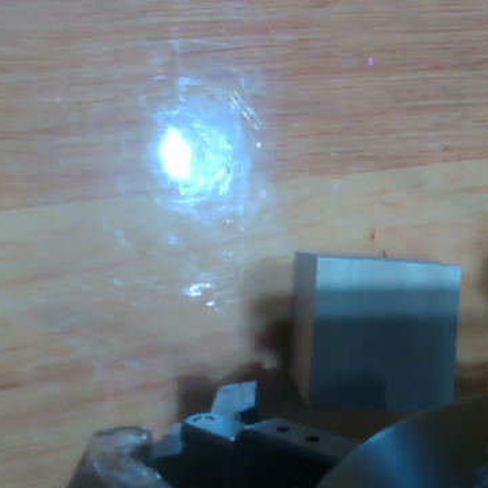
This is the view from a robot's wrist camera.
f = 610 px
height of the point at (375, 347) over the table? Approx. 58 mm.
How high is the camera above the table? Approx. 298 mm.
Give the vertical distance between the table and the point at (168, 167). Approx. 0 mm.
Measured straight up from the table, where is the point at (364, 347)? Approx. 58 mm.
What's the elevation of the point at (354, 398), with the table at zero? Approx. 58 mm.
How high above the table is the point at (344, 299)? Approx. 58 mm.
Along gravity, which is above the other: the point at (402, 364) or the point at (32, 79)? The point at (402, 364).
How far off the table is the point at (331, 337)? Approx. 58 mm.
